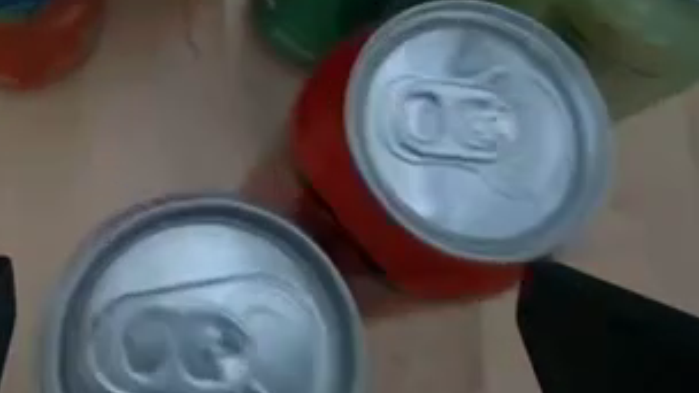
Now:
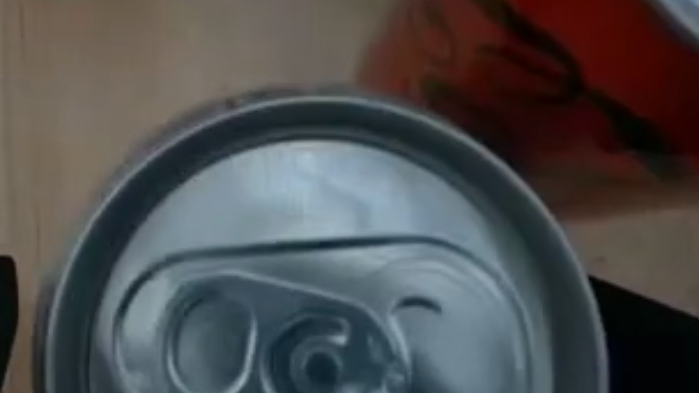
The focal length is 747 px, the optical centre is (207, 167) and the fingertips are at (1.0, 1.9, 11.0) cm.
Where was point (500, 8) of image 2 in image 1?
[303, 180]
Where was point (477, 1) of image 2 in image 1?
[293, 171]
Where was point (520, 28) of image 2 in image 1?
[312, 194]
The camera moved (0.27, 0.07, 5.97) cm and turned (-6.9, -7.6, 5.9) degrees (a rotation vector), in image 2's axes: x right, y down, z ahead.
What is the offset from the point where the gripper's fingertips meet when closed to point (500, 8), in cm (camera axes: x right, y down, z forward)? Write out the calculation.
Match in image 1: (303, 180)
Lens distortion: small
With the camera's turn undone = (303, 180) rotated by (6.9, 7.6, -5.9) degrees = (403, 73)
Shift in x = 403 − 500 = -97 px
Pixels from centre = 403 − 207 = 196 px
Depth = (focal length × move right − pixels from centre × move ahead) / shift = (747 × 0.27 − 196 × 5.97) / (-97) = (201.69 − 1170.12) / (-97) = -968.43 / (-97) = 10.0 cm
Right of the camera = (x − centre x) × depth / focal length = (500 − 207) × 10.0 / 747 = 3.9 cm
Down from the camera = (y − centre y) × depth / focal length = (8 − 167) × 10.0 / 747 = -2.1 cm
Offset = (right, down, depth) − fingertips = (3.9, -2.1, 10.0) − (1.0, 1.9, 11.0) = (2.9, -4.0, -1.0) cm
Between the fingers? no
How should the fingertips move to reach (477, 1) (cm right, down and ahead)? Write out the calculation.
Match in image 1: (293, 171)
Lens distortion: small
With the camera's turn undone = (293, 171) rotated by (6.9, 7.6, -5.9) degrees = (392, 65)
Shift in x = 392 − 477 = -85 px
Pixels from centre = 392 − 207 = 185 px
Depth = (focal length × move right − pixels from centre × move ahead) / shift = (747 × 0.27 − 185 × 5.97) / (-85) = (201.69 − 1104.45) / (-85) = -902.76 / (-85) = 10.6 cm
Right of the camera = (x − centre x) × depth / focal length = (477 − 207) × 10.6 / 747 = 3.8 cm
Down from the camera = (y − centre y) × depth / focal length = (1 − 167) × 10.6 / 747 = -2.4 cm
Offset = (right, down, depth) − fingertips = (3.8, -2.4, 10.6) − (1.0, 1.9, 11.0) = (2.8, -4.3, -0.4) cm
Between the fingers? no
